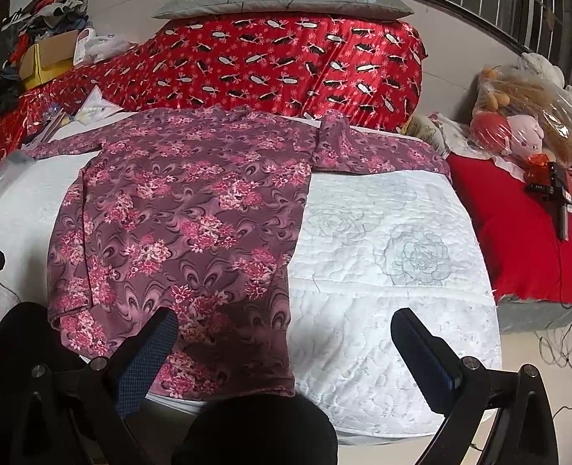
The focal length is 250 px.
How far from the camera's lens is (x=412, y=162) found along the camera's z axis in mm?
464

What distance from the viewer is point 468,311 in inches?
9.90

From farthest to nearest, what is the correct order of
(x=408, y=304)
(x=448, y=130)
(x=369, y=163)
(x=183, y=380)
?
1. (x=448, y=130)
2. (x=369, y=163)
3. (x=408, y=304)
4. (x=183, y=380)

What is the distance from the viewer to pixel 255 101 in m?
0.624

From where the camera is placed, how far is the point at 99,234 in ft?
0.822

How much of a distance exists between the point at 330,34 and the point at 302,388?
27.56 inches

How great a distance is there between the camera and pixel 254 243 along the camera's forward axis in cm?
28.9

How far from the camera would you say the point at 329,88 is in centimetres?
57.6

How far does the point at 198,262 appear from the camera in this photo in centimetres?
26.0

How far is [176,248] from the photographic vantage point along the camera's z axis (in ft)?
0.868

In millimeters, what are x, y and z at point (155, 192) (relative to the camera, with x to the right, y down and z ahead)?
(-178, -54, 311)

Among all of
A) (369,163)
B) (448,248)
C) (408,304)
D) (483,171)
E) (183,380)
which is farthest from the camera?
(483,171)

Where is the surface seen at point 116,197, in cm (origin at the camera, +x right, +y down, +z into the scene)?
(-23.0, -4.7, 28.6)

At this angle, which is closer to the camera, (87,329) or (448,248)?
(87,329)

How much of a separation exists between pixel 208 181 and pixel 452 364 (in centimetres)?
34.4

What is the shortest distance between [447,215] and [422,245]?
105 millimetres

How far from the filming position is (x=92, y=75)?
54.8 cm

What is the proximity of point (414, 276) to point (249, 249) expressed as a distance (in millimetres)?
207

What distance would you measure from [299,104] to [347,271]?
511 mm

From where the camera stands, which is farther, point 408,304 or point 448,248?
point 448,248

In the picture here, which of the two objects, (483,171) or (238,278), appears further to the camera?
(483,171)

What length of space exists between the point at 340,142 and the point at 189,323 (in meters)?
0.402

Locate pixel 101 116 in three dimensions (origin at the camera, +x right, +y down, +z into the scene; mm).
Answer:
(-589, -374, 588)
